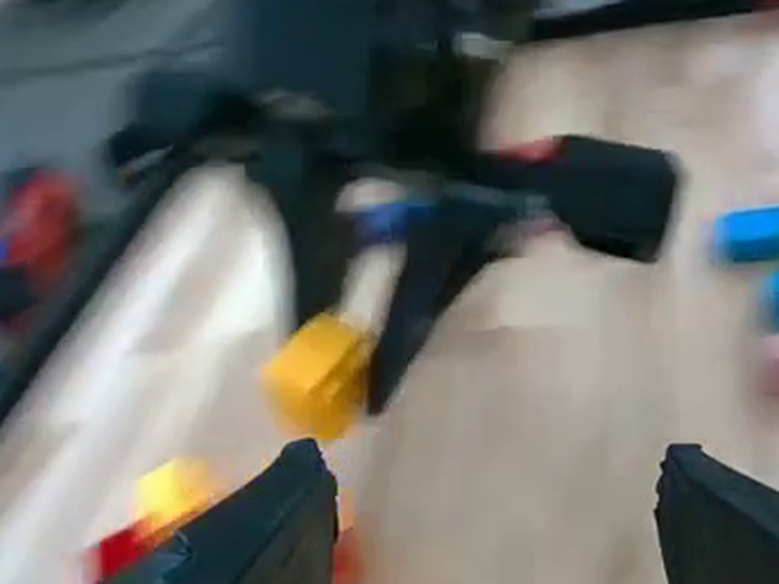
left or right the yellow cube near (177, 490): Left.
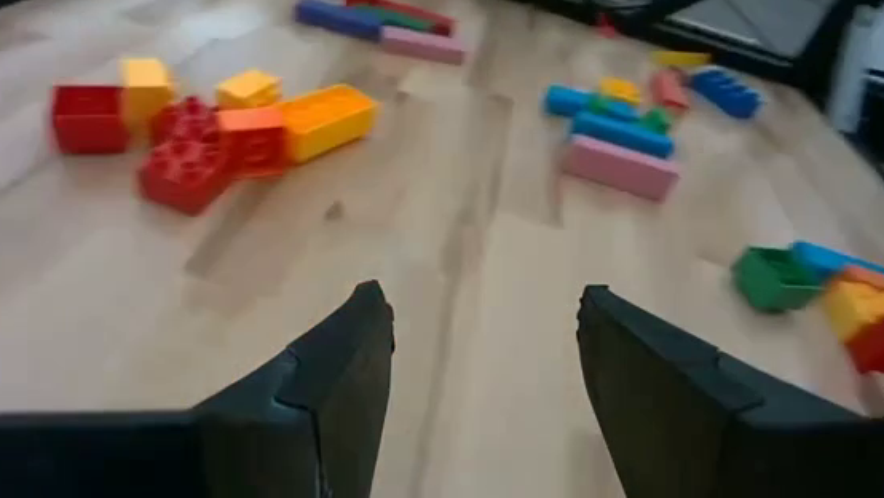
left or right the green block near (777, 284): Right.
